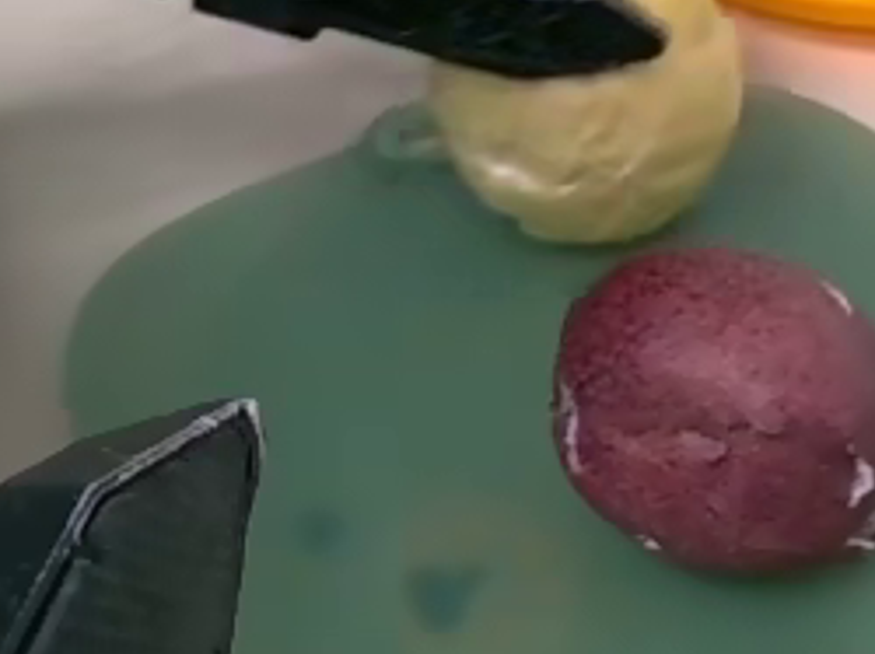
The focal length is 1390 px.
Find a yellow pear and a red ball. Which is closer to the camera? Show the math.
Yellow pear: at (596, 159), depth ≈ 29.8 cm
Red ball: at (729, 414), depth ≈ 21.9 cm
Depths: 21.9 < 29.8
Closer: red ball
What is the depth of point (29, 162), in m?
0.377
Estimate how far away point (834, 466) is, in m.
0.226
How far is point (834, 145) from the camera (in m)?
0.358
